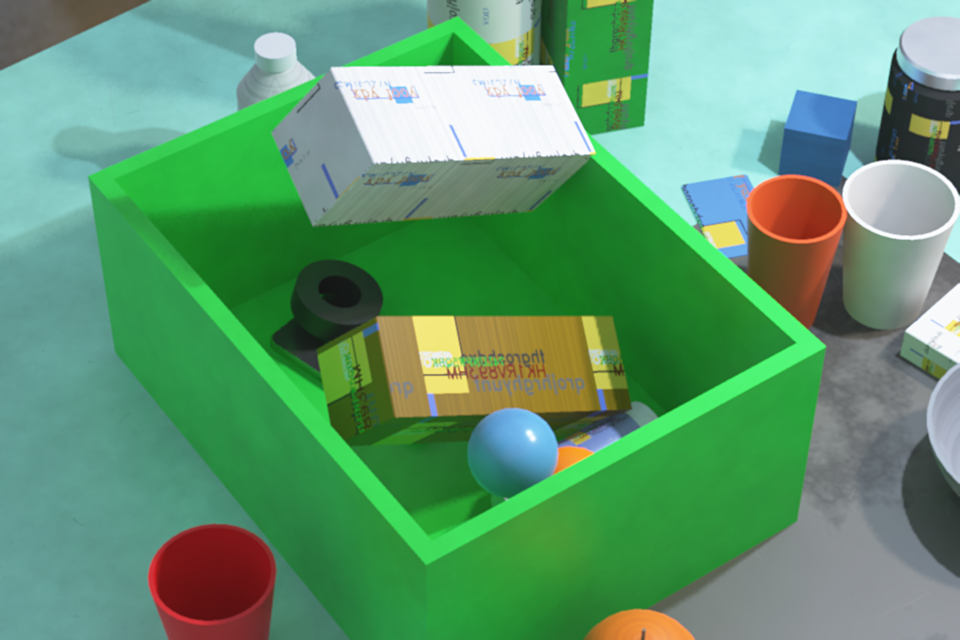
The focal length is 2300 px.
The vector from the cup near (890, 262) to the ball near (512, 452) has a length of 1 foot.
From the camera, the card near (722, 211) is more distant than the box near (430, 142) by 1 foot.
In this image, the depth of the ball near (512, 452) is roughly 5 feet.
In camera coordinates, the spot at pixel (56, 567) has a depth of 5 feet.
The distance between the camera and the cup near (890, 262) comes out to 5 feet.
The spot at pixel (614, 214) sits 5 feet from the camera.
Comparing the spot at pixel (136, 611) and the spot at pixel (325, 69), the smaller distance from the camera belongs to the spot at pixel (136, 611).
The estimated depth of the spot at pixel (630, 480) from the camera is 5 feet.
